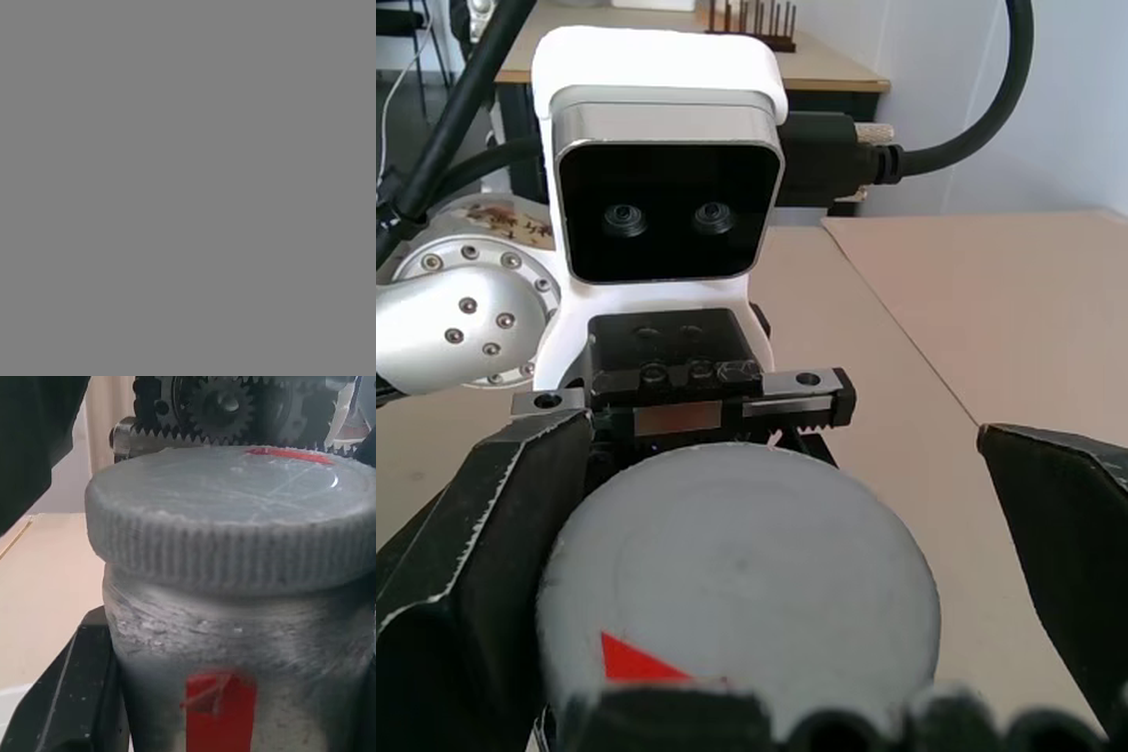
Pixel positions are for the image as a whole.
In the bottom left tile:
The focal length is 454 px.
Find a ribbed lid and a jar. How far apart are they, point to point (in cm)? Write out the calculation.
Ribbed lid: pixel (239, 531), depth ~ 5.2 cm
Jar: pixel (236, 698), depth ~ 6.1 cm
Offset across the image ~ 2.1 cm
Depth offset = 6.1 - 5.2 = 0.9 cm
Distance = sqrt(offset across the image**2 + depth offset**2) = sqrt(2.1**2 + 0.9**2) = 2.3 cm
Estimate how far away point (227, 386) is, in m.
0.101
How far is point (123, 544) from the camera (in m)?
0.058
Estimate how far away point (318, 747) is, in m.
0.068
